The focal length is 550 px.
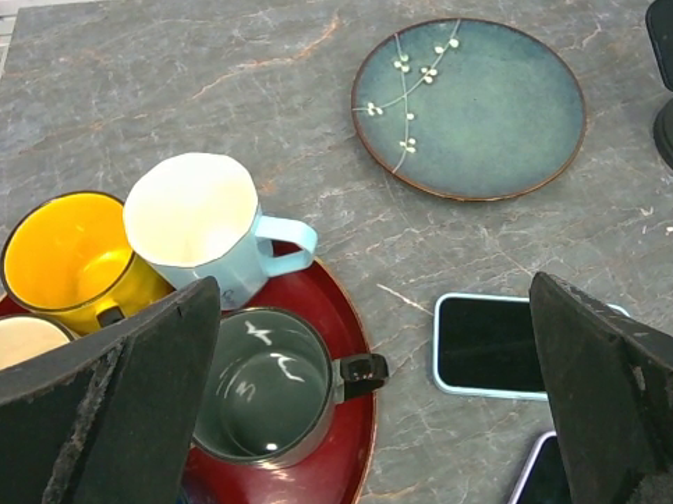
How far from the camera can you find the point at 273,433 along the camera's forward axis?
1.266ft

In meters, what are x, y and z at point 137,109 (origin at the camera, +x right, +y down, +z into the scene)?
(-0.190, -0.137, 0.532)

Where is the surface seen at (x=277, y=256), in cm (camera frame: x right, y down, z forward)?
(-4.2, 0.3, 40.8)

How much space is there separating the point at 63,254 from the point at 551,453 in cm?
37.2

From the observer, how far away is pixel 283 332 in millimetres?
365

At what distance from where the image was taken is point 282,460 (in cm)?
33.1

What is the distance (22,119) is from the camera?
0.535 metres

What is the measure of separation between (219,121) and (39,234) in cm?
19.5

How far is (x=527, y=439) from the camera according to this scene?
0.382 metres

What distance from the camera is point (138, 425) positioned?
0.346 feet

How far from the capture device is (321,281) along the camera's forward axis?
42.5 centimetres

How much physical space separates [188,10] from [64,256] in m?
0.318

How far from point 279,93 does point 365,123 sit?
0.338 ft

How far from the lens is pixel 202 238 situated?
0.347 meters

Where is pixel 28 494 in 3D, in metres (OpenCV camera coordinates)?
(-0.040, 0.031, 0.075)

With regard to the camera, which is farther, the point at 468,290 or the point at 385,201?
the point at 385,201

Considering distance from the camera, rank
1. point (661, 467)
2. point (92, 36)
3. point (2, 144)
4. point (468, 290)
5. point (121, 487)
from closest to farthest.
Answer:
point (661, 467) → point (121, 487) → point (468, 290) → point (2, 144) → point (92, 36)

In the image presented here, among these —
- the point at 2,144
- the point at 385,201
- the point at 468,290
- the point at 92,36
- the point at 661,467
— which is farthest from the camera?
the point at 92,36

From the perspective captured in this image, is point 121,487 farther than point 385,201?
No

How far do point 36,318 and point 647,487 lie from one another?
13.81 inches

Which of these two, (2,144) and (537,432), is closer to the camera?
(537,432)

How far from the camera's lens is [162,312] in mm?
118

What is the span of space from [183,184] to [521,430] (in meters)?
0.288
